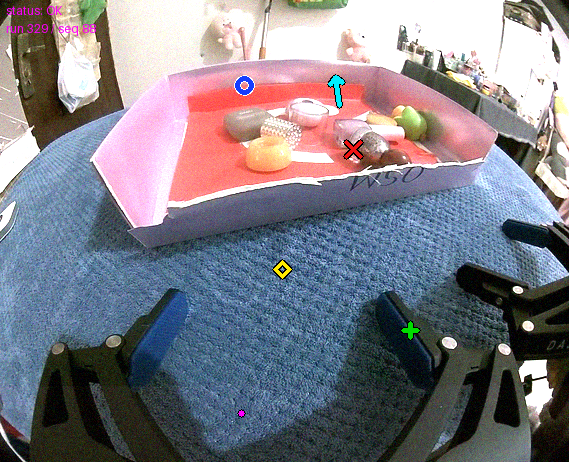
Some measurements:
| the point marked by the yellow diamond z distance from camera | 12.3 cm |
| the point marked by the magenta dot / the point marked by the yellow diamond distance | 7.7 cm |
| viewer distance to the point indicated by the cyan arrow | 27.2 cm |
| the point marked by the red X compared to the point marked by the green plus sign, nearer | the point marked by the green plus sign |
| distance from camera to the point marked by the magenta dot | 7.4 cm |
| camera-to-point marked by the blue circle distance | 25.3 cm |
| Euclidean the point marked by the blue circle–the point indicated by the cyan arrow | 13.0 cm |
